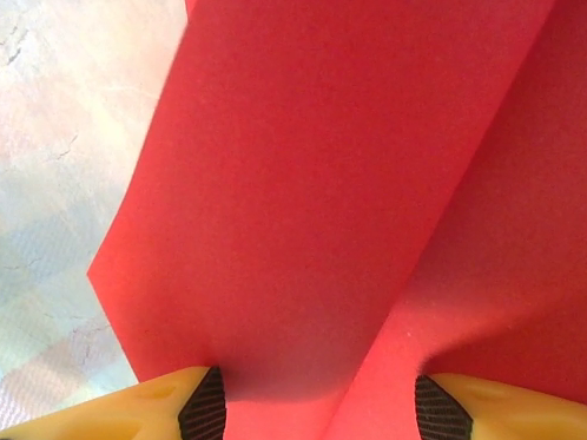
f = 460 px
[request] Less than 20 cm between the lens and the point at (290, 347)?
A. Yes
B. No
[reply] A
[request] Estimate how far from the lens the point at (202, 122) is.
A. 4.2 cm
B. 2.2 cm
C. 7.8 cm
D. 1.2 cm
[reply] C
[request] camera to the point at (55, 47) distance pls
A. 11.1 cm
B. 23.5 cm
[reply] A
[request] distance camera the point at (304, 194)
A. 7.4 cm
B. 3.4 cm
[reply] A
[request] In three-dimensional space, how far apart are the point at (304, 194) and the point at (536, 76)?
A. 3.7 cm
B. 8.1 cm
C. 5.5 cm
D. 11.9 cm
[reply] A
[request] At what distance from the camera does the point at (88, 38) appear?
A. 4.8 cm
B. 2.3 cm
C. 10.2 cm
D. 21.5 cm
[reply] C
